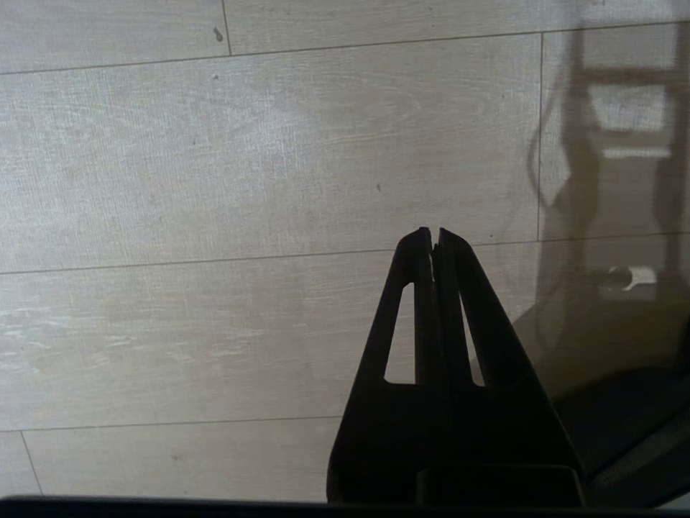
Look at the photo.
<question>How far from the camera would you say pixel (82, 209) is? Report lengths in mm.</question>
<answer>508</answer>
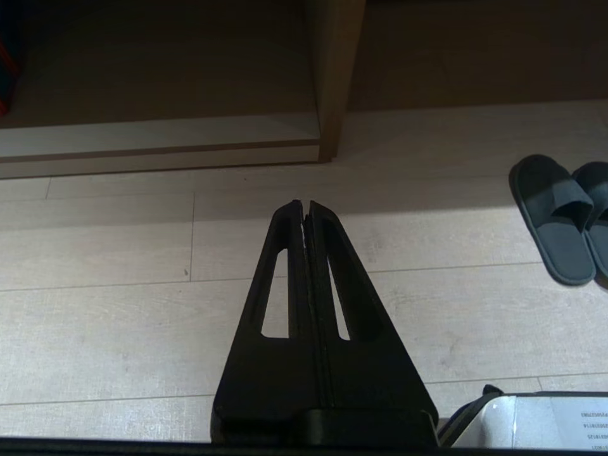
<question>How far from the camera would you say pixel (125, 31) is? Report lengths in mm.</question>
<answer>928</answer>
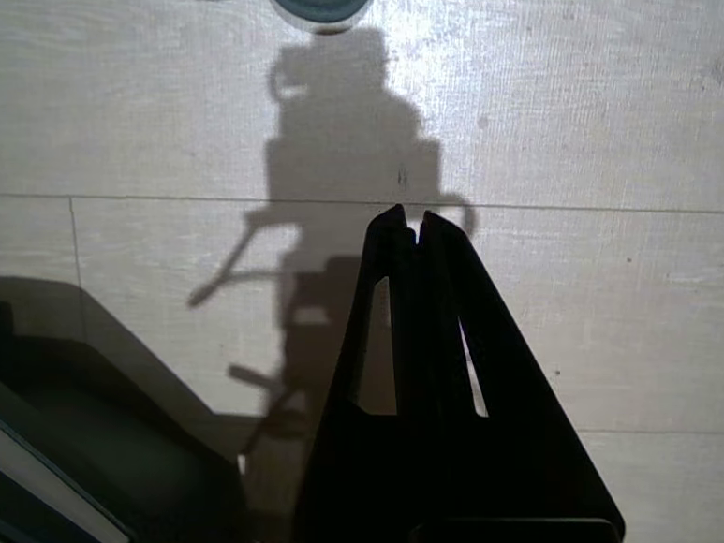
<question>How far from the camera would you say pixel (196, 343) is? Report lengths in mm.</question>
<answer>509</answer>
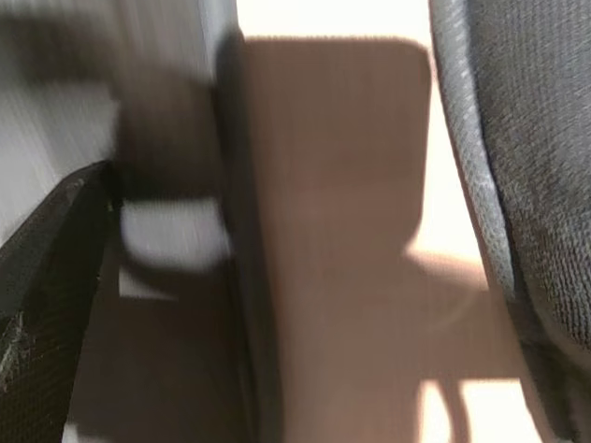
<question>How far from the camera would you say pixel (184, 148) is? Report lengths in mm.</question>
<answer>123</answer>
